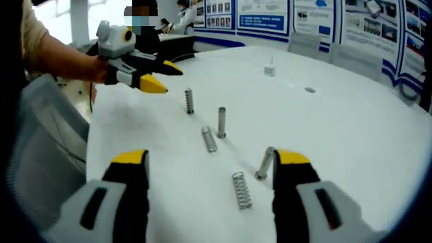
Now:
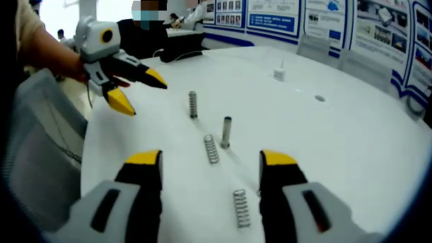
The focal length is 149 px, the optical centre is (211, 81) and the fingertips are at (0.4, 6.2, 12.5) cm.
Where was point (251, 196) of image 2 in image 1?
[251, 180]
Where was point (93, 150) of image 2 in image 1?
[96, 149]
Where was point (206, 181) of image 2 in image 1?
[206, 169]
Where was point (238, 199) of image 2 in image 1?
[237, 182]
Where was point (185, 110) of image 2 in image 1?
[182, 107]
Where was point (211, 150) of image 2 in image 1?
[209, 140]
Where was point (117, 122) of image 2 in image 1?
[117, 122]
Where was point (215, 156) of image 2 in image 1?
[213, 145]
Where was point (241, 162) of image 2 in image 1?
[238, 150]
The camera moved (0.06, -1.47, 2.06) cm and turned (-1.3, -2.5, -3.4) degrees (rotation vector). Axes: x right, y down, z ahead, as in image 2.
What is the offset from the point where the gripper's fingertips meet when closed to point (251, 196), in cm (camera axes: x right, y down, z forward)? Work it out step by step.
In image 1: (251, 180)
Lens distortion: too large to triangulate
Estimated depth: about 14.2 cm
Right of the camera: about 5.0 cm
Down from the camera: about 14.5 cm
Offset = (right, down, depth) - fingertips = (5.0, 14.5, 14.2) - (0.4, 6.2, 12.5) = (4.6, 8.3, 1.7) cm
Between the fingers? no
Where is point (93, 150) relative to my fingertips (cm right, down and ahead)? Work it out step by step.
In image 1: (96, 149)
Lens distortion: too large to triangulate
Estimated depth: about 18.1 cm
Right of the camera: about -21.0 cm
Down from the camera: about 12.1 cm
Offset = (right, down, depth) - fingertips = (-21.0, 12.1, 18.1) - (0.4, 6.2, 12.5) = (-21.4, 5.9, 5.6) cm
Between the fingers? no
